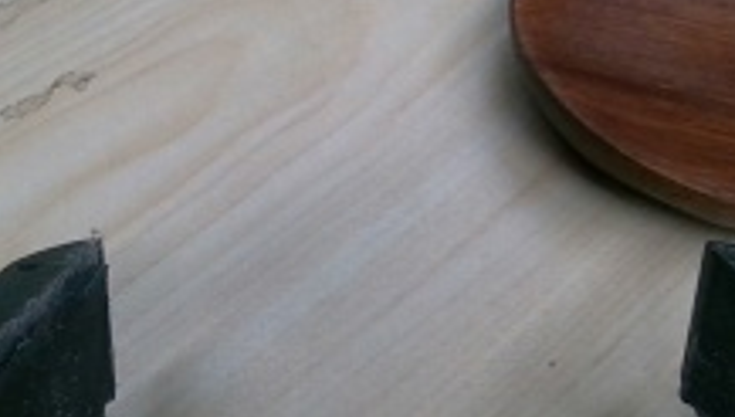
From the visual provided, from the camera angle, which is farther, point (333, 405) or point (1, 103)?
point (1, 103)

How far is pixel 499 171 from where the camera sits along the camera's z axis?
0.426ft

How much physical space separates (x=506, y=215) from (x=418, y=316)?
0.079ft

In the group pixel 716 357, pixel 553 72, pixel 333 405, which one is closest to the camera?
pixel 716 357

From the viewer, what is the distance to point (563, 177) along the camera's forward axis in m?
0.13

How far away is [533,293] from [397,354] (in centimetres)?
2.4

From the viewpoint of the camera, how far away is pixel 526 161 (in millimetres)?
131

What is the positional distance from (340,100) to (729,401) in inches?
3.22

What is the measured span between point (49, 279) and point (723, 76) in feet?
0.33

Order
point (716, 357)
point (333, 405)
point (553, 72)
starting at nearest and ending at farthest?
point (716, 357), point (333, 405), point (553, 72)

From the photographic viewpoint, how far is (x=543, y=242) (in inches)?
4.83

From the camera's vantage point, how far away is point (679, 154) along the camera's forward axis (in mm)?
113

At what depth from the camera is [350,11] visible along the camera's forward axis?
149mm

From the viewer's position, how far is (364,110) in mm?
136

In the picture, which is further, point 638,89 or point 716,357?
point 638,89

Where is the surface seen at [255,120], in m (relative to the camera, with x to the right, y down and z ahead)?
(-0.021, -0.016, 0.135)

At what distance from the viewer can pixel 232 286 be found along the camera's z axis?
118mm

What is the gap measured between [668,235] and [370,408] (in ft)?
0.19

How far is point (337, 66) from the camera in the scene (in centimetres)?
14.1

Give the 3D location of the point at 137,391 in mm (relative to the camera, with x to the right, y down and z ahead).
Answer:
(-35, 28, 109)

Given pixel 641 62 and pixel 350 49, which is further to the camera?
pixel 350 49

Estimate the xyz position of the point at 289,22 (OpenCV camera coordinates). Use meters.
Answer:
(-0.016, -0.037, 0.147)

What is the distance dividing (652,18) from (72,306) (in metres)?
0.10
